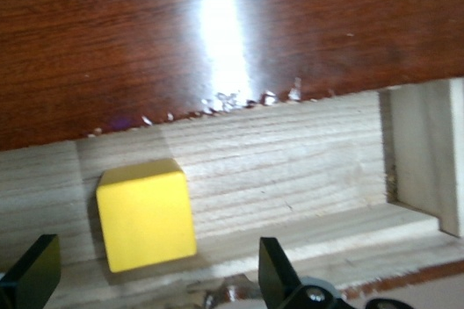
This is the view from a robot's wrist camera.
Judging by the image, how wide do you think the block at (142, 198) is? In centimetres, please.
Just about 4.8 cm.
How much distance separates the camera from the block at (142, 198)? In centimetres, please.
Around 18.4 cm.
